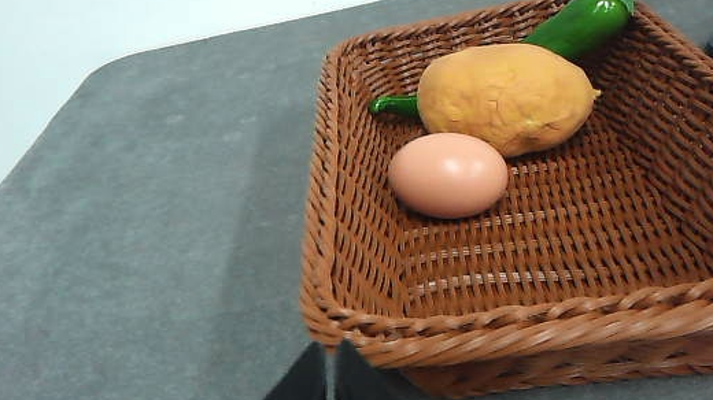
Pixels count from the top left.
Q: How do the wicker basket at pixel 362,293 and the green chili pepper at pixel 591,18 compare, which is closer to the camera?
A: The wicker basket is nearer.
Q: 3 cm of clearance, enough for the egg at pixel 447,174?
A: No
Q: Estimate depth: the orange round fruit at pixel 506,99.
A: 32 cm from the camera.
